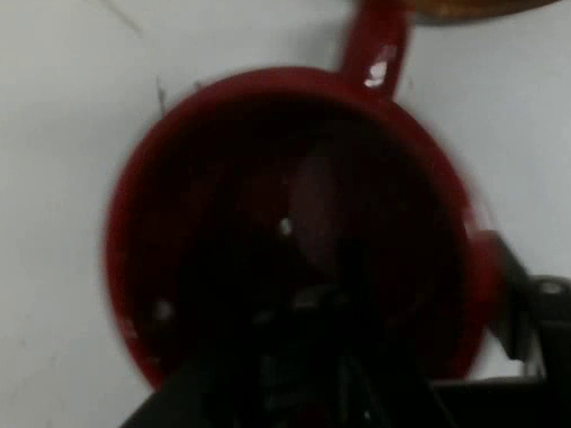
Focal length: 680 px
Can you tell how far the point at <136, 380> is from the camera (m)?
Its depth is about 0.270 meters.
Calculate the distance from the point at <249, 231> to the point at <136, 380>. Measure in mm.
Approximately 84 millimeters.
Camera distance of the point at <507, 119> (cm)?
23.3 centimeters from the camera.
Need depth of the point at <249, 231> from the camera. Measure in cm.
Its depth is about 23.0 centimeters.
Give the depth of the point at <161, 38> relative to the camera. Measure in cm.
I'd say 25.3 centimeters.
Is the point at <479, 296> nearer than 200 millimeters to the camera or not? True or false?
true
